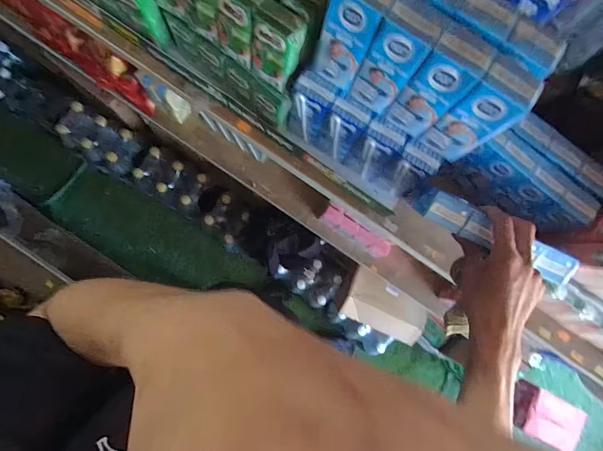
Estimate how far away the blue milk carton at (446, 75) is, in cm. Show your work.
Endpoints: (477, 36), (406, 134)
Actual size ≈ 12.7 cm
Size in pixels = √((477 - 406)² + (134 - 36)²) = 121 px
Focal length ≈ 320 px
Distance from the camera = focal length × actual size / size in pixels = 320 × 12.7 / 121 = 33.6 cm
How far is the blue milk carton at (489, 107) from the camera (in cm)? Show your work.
Endpoints: (528, 70), (444, 159)
Actual size ≈ 12.8 cm
Size in pixels = √((528 - 444)² + (159 - 70)²) = 122 px
Distance from the camera = focal length × actual size / size in pixels = 320 × 12.8 / 122 = 33.6 cm
